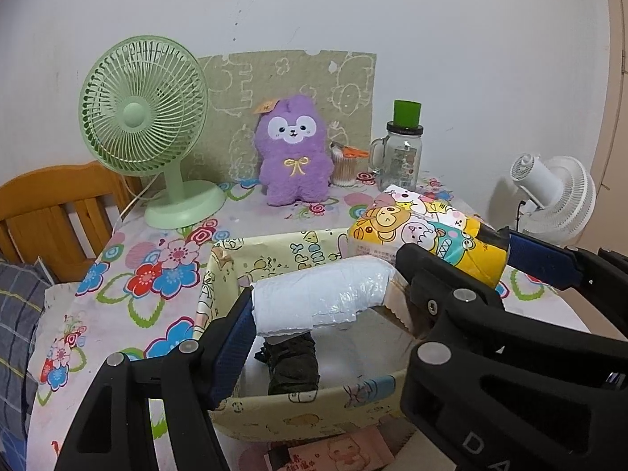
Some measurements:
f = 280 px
Q1. Which way would a fan aimed from the purple plush at the white fan at (560, 189) push the air, right or left as seen by the camera?
A1. Right

Q2. In the camera view, does sliding the green fan at (144, 95) away from the white fan at (560, 189) mean moving it right or left?
A2. Left

Q3. If someone viewed this photo upside down, would the pink tissue pack look lower than the purple plush to them?
A3. No

Q4. Suppose the wrist-camera picture is spun 180 degrees. Of the white fan at (560, 189) or the pink tissue pack, which ends up closer to the image's top?
A4. The pink tissue pack

Q5. If this image were mirrored left-to-right, would the purple plush then be to the left or right of the green fan at (144, 95)?
A5. Left

Q6. If the gripper always grabs whichever remaining object is closest to the camera, would it grab the green fan at (144, 95) later than the purple plush?
A6. No

